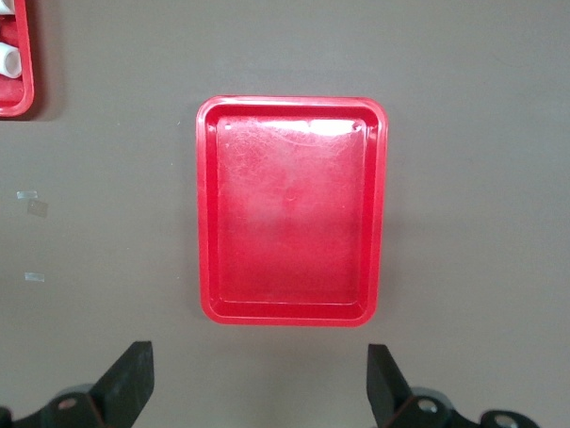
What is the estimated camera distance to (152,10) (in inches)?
20.03

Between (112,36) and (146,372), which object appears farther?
(112,36)

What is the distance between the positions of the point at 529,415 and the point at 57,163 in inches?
33.43

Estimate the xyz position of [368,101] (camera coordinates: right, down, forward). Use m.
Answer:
(0.113, -0.151, 0.490)

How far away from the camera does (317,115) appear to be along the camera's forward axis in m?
0.517

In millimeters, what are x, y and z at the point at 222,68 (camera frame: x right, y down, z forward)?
(-88, -206, 518)

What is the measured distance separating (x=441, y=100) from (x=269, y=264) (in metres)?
0.345

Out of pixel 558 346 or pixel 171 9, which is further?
pixel 558 346

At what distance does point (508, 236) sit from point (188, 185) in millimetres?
486

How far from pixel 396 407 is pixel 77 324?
61.5 cm

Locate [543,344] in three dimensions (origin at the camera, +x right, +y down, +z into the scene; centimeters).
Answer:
(41.0, 20.8, 56.8)

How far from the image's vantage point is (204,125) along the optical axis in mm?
505

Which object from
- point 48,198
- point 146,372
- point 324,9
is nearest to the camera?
point 146,372

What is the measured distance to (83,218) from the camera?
1.838 ft

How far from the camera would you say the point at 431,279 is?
0.557m

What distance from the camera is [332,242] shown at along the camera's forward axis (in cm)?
55.1

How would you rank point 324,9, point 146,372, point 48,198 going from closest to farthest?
point 146,372 < point 324,9 < point 48,198

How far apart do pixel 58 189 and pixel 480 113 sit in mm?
632

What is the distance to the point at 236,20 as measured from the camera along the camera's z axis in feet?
1.663

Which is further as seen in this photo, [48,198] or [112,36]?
[48,198]

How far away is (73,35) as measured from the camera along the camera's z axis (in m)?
0.518

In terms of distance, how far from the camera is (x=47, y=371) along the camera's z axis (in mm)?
601

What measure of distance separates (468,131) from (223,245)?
396 millimetres
